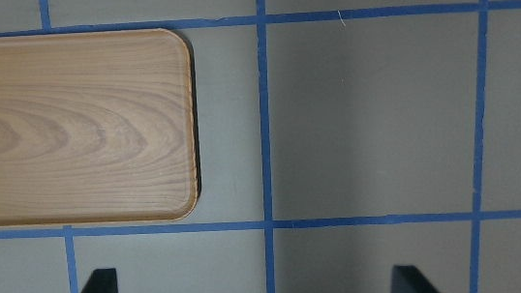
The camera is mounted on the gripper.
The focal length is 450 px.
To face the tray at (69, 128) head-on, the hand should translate 0.188 metres left and 0.004 metres up.
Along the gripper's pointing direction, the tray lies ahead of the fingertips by 0.367 metres.
